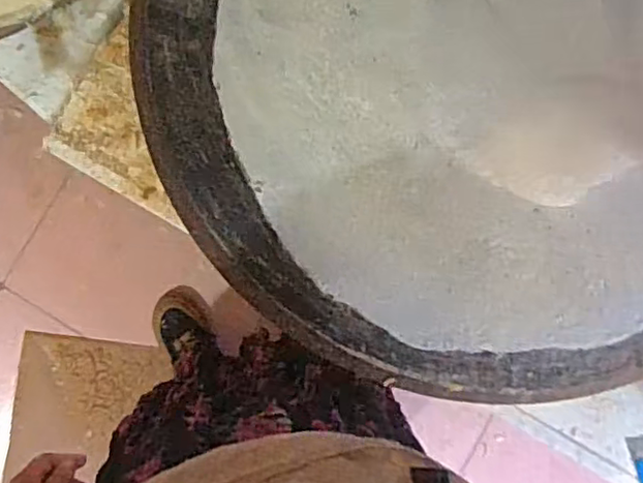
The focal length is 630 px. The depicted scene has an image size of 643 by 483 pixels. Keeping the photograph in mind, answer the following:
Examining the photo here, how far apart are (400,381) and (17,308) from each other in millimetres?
1066

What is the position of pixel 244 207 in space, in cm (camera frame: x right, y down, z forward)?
(-6.0, -2.7, 46.8)

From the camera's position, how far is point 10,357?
1.303 metres

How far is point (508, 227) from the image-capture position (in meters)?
0.494

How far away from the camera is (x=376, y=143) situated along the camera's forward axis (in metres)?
0.474

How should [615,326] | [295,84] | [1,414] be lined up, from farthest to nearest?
[1,414] > [615,326] > [295,84]

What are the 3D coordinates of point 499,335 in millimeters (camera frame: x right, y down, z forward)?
(123, 63, 501)

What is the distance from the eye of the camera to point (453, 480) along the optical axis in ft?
2.046

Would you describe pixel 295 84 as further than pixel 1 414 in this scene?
No

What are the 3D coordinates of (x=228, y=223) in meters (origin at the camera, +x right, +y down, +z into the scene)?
(-0.072, -0.015, 0.470)

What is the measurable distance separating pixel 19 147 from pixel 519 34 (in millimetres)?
1116

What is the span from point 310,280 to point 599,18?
0.941 feet

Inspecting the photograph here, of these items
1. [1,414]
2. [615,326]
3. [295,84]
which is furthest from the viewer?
[1,414]

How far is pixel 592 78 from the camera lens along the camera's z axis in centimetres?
48.4

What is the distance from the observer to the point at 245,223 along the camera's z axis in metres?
0.470

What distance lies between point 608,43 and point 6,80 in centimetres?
64.5

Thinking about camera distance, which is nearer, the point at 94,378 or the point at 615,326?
the point at 615,326

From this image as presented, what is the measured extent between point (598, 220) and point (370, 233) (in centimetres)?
16.5

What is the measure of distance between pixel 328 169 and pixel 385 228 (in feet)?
0.196

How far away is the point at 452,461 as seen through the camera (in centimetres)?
141.5

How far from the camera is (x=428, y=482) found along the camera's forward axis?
61.3 centimetres

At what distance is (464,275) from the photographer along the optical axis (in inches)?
19.48
